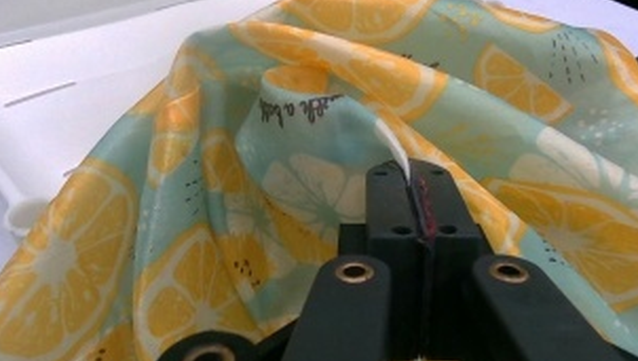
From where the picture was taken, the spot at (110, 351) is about 0.126 meters away.
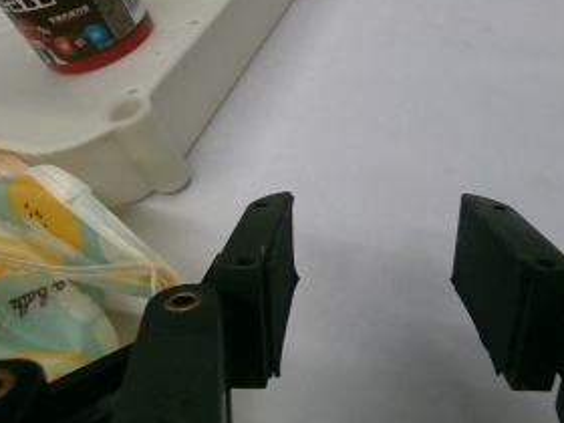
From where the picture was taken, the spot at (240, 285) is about 0.075 meters away.
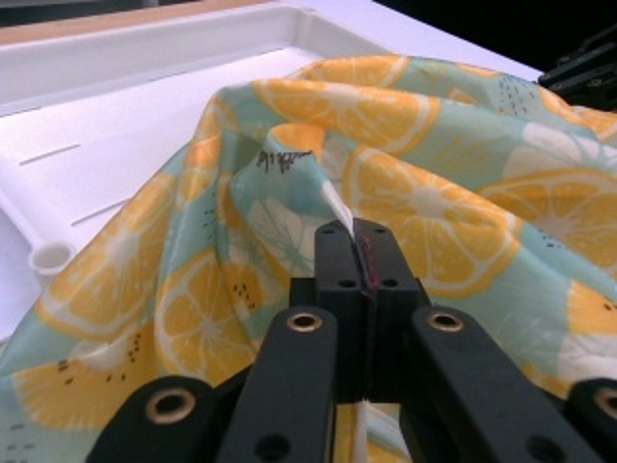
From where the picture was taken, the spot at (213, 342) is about 0.138 meters away.
